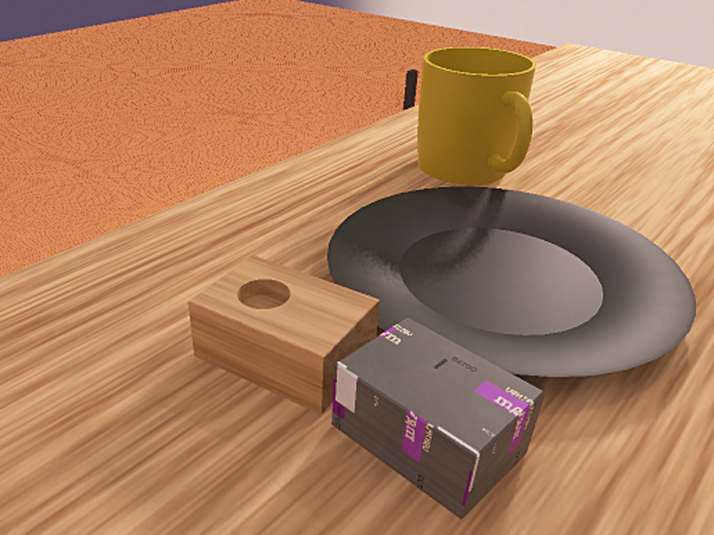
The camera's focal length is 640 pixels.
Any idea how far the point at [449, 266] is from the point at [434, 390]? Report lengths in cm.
16 cm.

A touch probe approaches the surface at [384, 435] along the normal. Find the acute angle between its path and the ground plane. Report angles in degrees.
0°.

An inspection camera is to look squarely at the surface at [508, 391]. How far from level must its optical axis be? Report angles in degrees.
90°.

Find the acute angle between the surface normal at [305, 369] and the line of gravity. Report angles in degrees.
90°.

